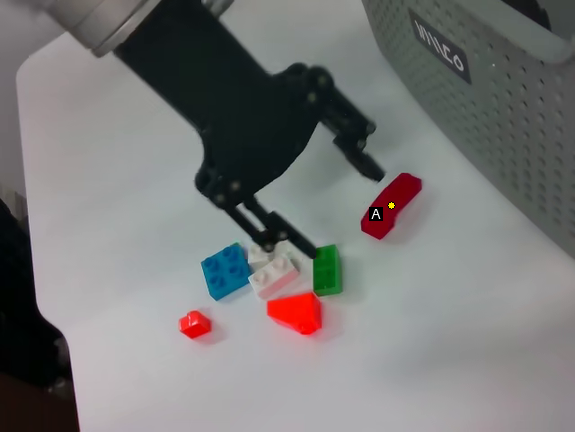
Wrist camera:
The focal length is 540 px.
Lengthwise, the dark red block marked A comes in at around 0.049 m.
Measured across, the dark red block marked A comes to 0.018 m.
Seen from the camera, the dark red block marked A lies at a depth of 0.354 m.
